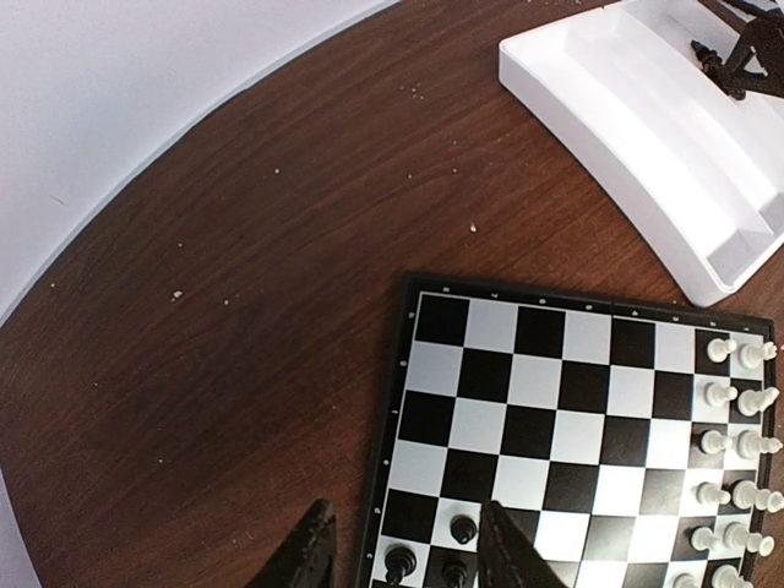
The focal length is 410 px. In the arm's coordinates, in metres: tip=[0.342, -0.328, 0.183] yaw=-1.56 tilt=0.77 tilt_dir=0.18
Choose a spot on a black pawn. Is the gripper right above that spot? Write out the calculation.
Black pawn: pixel (401, 560)
Going straight down, the gripper lands at: (446, 474)
Offset right in the image ≈ -0.027 m
Offset up in the image ≈ -0.056 m
Image right, in the arm's axes = (cos(yaw), sin(yaw)) = (cos(-1.56), sin(-1.56)) = (0.011, -1.000)
Image up, in the arm's axes = (-sin(yaw), cos(yaw)) = (1.000, 0.011)
Move = offset right * image right + offset up * image up = -0.027 * (0.011, -1.000) + (-0.056) * (1.000, 0.011) = (-0.056, 0.026) m
New position = tip + move = (0.342, -0.328) + (-0.056, 0.026) = (0.286, -0.302) m
Distance to move = sqrt((-0.056)^2 + 0.026^2) = 0.062 m
Lined up (within 0.02 m)? 0.062 >= 0.02, so no
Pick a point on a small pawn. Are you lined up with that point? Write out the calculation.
Small pawn: pixel (719, 348)
Going straight down, the gripper lands at: (446, 474)
Offset right in the image ≈ 0.190 m
Offset up in the image ≈ 0.065 m
Image right, in the arm's axes = (cos(yaw), sin(yaw)) = (cos(-1.56), sin(-1.56)) = (0.011, -1.000)
Image up, in the arm's axes = (-sin(yaw), cos(yaw)) = (1.000, 0.011)
Move = offset right * image right + offset up * image up = 0.190 * (0.011, -1.000) + 0.065 * (1.000, 0.011) = (0.067, -0.189) m
New position = tip + move = (0.342, -0.328) + (0.067, -0.189) = (0.409, -0.517) m
Distance to move = sqrt(0.067^2 + (-0.189)^2) = 0.201 m
Lined up (within 0.02 m)? 0.201 >= 0.02, so no
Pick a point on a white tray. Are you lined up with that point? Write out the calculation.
White tray: pixel (687, 158)
Going straight down, the gripper lands at: (446, 474)
Offset right in the image ≈ 0.214 m
Offset up in the image ≈ 0.226 m
Image right, in the arm's axes = (cos(yaw), sin(yaw)) = (cos(-1.56), sin(-1.56)) = (0.011, -1.000)
Image up, in the arm's axes = (-sin(yaw), cos(yaw)) = (1.000, 0.011)
Move = offset right * image right + offset up * image up = 0.214 * (0.011, -1.000) + 0.226 * (1.000, 0.011) = (0.228, -0.212) m
New position = tip + move = (0.342, -0.328) + (0.228, -0.212) = (0.570, -0.540) m
Distance to move = sqrt(0.228^2 + (-0.212)^2) = 0.311 m
Lined up (within 0.02 m)? 0.311 >= 0.02, so no
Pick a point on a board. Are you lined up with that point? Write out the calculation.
Board: pixel (554, 404)
Going straight down, the gripper lands at: (446, 474)
Offset right in the image ≈ 0.067 m
Offset up in the image ≈ 0.039 m
Image right, in the arm's axes = (cos(yaw), sin(yaw)) = (cos(-1.56), sin(-1.56)) = (0.011, -1.000)
Image up, in the arm's axes = (-sin(yaw), cos(yaw)) = (1.000, 0.011)
Move = offset right * image right + offset up * image up = 0.067 * (0.011, -1.000) + 0.039 * (1.000, 0.011) = (0.040, -0.067) m
New position = tip + move = (0.342, -0.328) + (0.040, -0.067) = (0.382, -0.395) m
Distance to move = sqrt(0.040^2 + (-0.067)^2) = 0.078 m
Lined up (within 0.02 m)? 0.078 >= 0.02, so no
